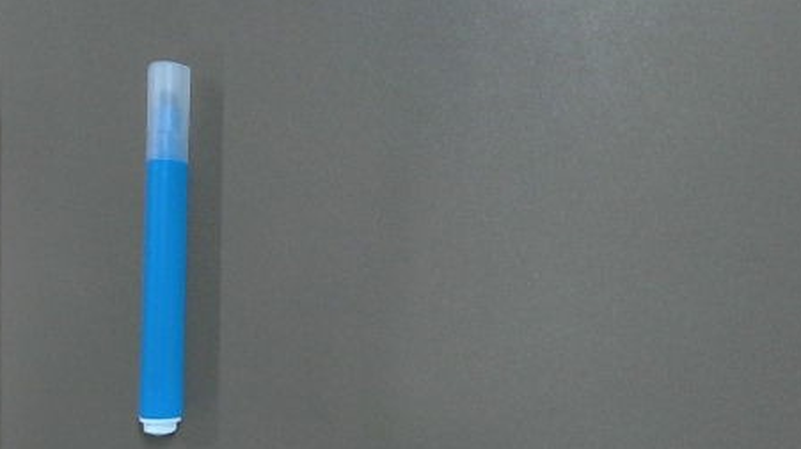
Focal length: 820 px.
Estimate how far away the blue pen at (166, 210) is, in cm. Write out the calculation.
Physical span ~ 13.4 cm
Edge pixels: (160, 435), (170, 63)
Span in the image = sqrt((170 - 160)**2 + (435 - 63)**2) = 372 px
Distance = focal length * physical span / span in the image = 820 * 13.4 / 372 = 29.5 cm
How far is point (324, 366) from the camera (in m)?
0.296
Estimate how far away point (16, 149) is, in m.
0.313
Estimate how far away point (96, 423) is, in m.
0.305
